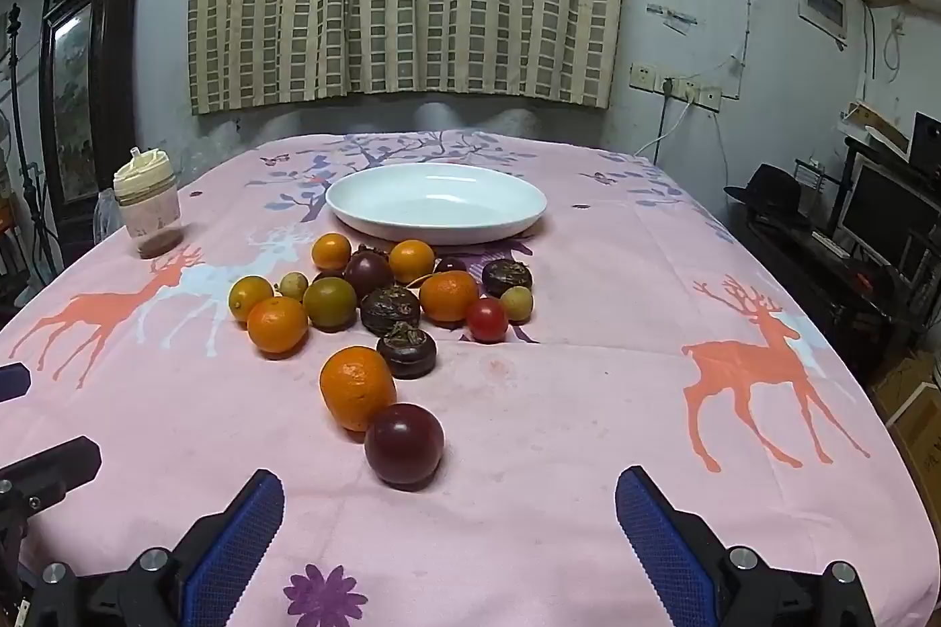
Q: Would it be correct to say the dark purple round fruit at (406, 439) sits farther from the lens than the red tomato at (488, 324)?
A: No.
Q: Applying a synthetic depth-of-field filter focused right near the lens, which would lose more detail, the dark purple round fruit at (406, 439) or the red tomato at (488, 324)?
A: The red tomato.
